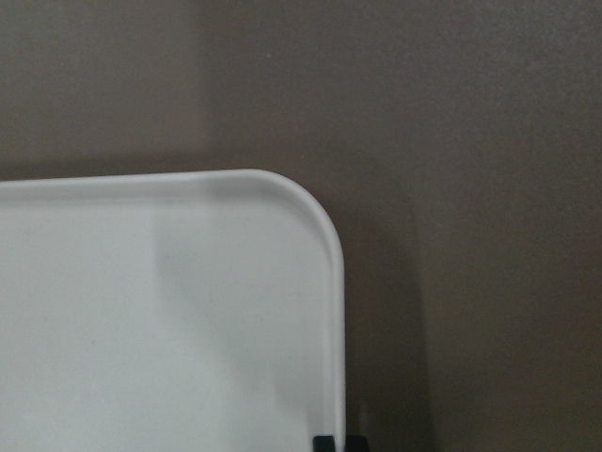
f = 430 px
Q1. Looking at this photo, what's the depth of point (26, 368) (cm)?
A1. 18.8 centimetres.

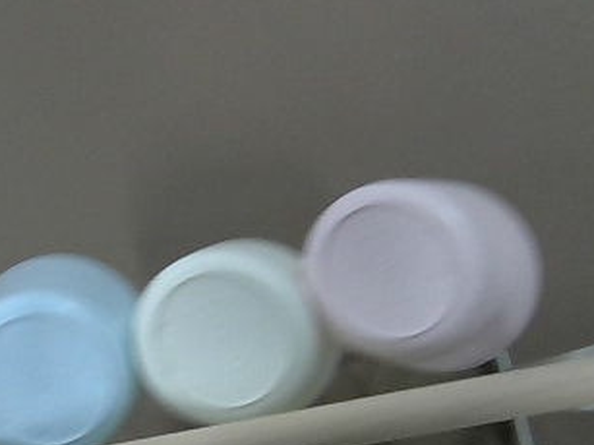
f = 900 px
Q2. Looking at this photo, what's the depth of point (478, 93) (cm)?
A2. 46.8 centimetres.

